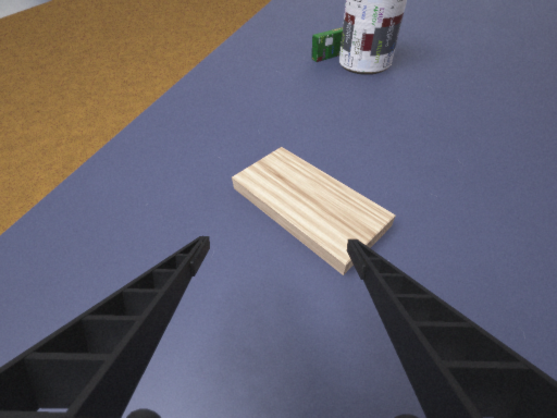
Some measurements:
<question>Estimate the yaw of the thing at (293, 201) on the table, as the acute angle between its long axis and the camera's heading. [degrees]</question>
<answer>About 41 degrees.</answer>
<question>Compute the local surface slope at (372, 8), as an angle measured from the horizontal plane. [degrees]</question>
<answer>About 90 degrees.</answer>
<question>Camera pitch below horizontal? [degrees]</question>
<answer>About 48 degrees.</answer>
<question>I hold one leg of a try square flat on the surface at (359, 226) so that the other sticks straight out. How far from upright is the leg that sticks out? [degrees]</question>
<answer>About 0 degrees.</answer>
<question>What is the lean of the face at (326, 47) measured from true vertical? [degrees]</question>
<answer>About 0 degrees.</answer>
